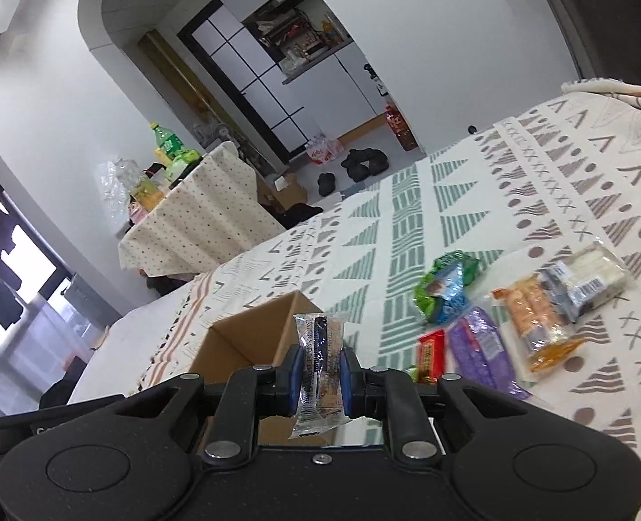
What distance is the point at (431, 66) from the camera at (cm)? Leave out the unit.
119.6
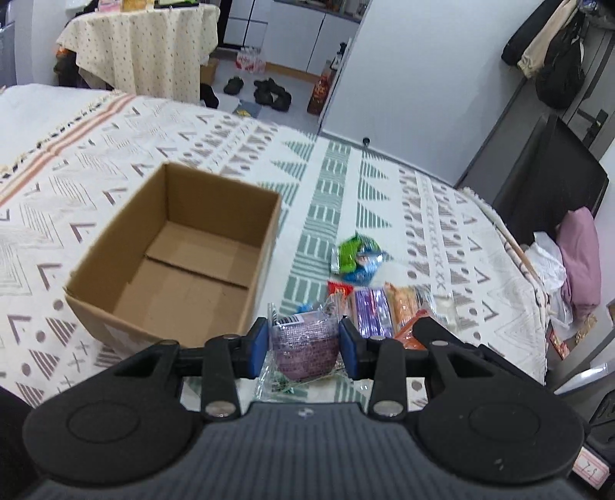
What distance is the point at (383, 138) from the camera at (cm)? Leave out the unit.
148.0
